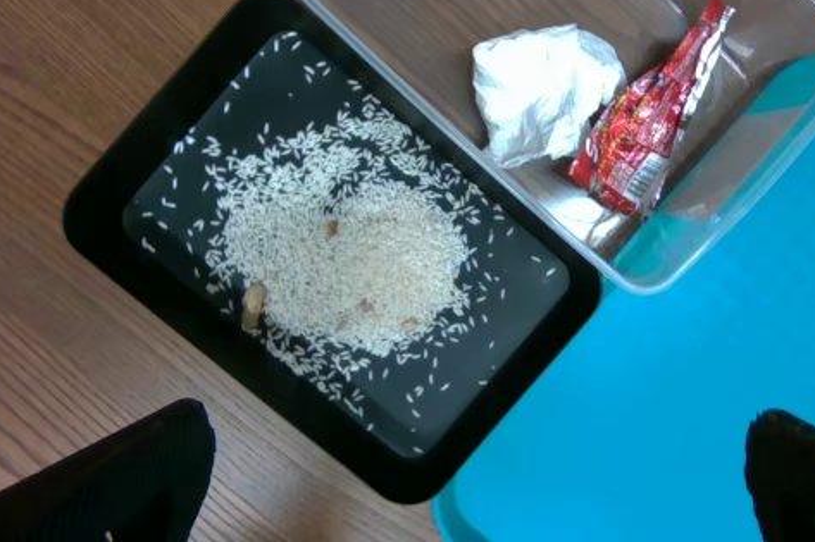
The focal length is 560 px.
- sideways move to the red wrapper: 104 mm right
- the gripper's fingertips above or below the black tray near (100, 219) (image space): below
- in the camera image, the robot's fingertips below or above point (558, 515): above
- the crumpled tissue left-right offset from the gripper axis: 30 mm right
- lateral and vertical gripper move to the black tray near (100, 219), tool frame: 229 mm left, 66 mm down
